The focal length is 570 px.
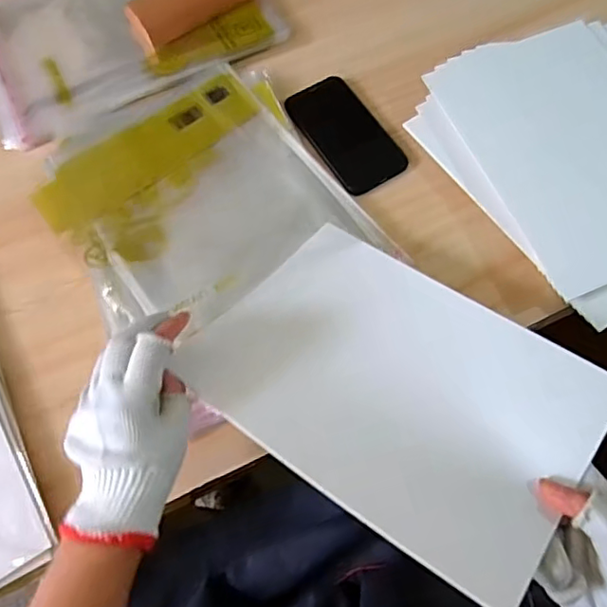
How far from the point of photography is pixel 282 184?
58.9 centimetres

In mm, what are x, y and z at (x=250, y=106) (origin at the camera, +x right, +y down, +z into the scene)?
(-57, -218, 624)

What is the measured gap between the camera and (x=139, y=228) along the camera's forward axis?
588 mm

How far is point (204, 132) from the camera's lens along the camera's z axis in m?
0.621

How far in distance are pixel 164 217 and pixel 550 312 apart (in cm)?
39.6

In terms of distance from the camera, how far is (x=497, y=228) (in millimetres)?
557

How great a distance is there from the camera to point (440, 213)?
1.901 feet

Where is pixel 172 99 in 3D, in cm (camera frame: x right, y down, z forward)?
(-14.5, -22.9, 63.8)

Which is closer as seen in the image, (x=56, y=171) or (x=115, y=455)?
(x=115, y=455)

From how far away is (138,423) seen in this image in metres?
0.394

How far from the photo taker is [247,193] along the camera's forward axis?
591mm

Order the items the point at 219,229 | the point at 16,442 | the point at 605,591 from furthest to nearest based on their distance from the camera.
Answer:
1. the point at 219,229
2. the point at 16,442
3. the point at 605,591

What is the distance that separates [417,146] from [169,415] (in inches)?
14.82

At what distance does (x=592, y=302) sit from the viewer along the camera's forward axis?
1.682 ft

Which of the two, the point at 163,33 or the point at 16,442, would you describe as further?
the point at 163,33

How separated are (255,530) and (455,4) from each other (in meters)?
0.642

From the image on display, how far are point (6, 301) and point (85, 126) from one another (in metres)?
0.205

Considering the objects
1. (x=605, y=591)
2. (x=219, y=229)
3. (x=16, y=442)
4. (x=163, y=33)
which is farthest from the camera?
(x=163, y=33)

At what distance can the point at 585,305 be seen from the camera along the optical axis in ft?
1.685

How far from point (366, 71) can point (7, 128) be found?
403mm

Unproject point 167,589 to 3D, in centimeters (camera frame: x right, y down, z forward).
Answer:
(-12.5, 26.5, 56.1)

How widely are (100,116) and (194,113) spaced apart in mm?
104
